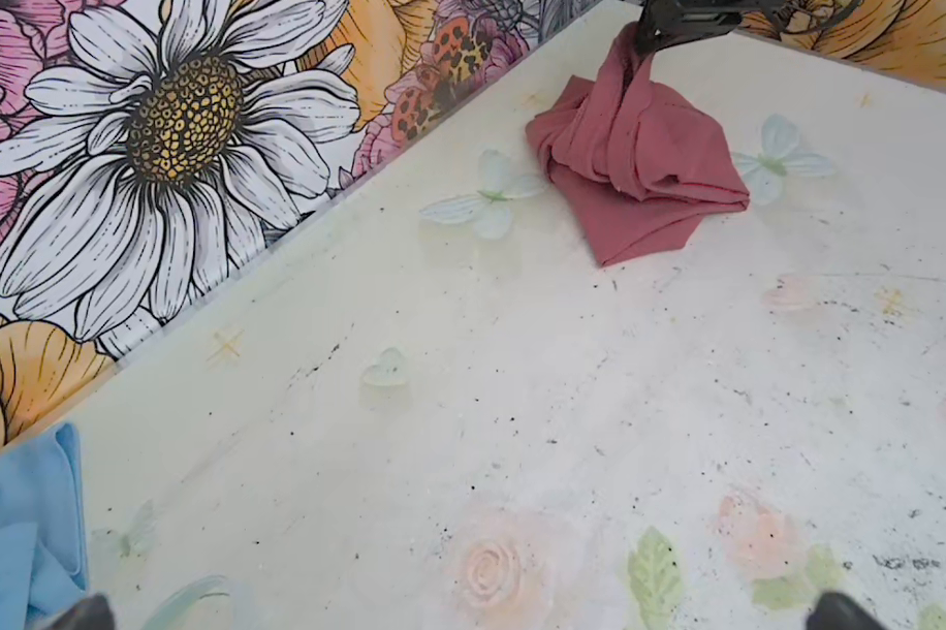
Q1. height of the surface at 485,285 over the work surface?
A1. It's 0in up.

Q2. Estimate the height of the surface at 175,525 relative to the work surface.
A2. It's 0in up.

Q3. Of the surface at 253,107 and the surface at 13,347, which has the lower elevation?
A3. It's the surface at 13,347.

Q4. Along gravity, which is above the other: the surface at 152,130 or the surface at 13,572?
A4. The surface at 152,130 is higher.

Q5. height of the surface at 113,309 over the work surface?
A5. It's 1in up.

